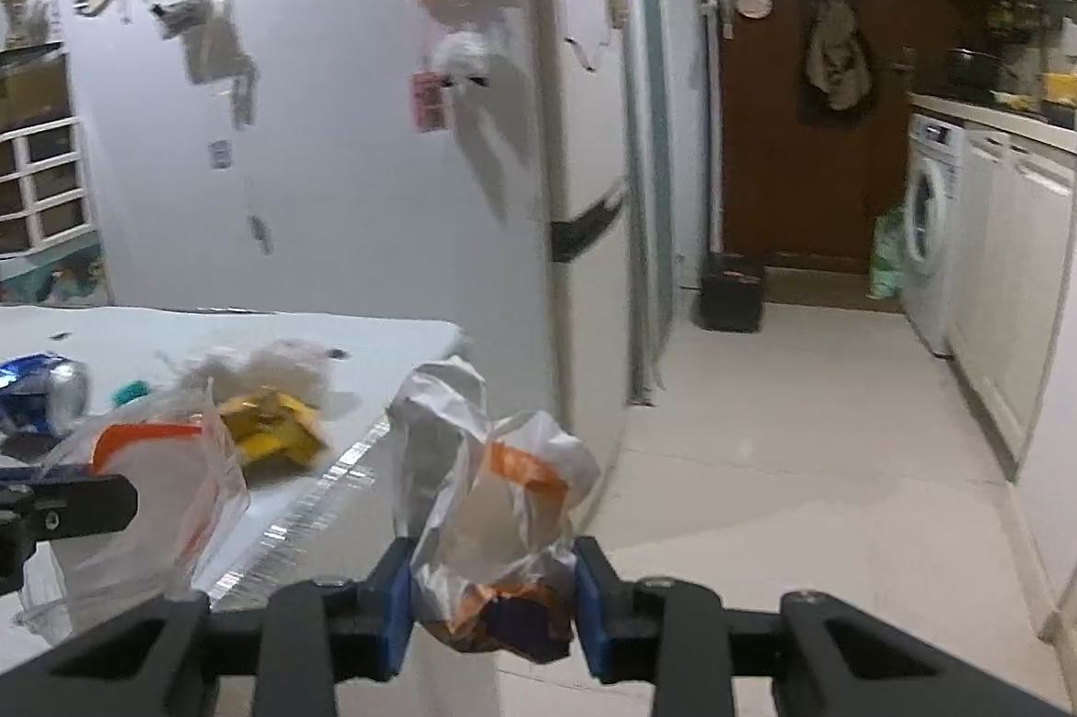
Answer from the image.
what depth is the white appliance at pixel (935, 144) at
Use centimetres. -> 197.5cm
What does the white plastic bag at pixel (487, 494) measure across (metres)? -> 0.038m
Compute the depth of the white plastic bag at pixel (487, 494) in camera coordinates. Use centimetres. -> 13.3cm
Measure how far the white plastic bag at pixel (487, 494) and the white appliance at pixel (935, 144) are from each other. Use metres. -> 2.562m
